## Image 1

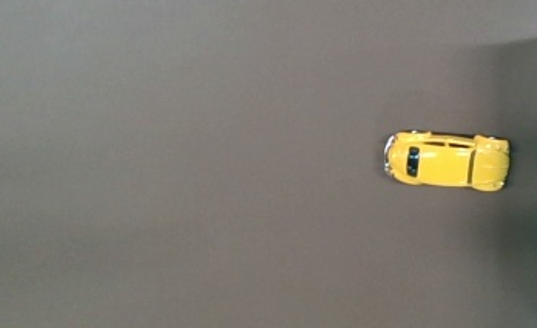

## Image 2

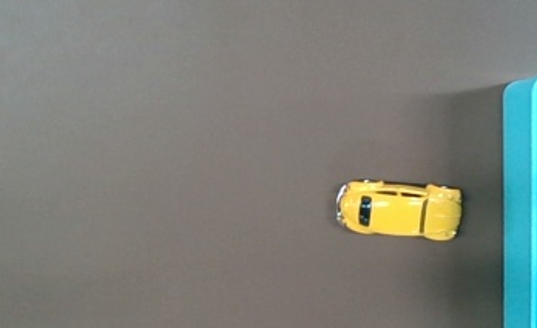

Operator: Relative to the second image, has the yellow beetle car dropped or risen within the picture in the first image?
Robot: risen
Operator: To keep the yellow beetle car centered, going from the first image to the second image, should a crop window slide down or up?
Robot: down
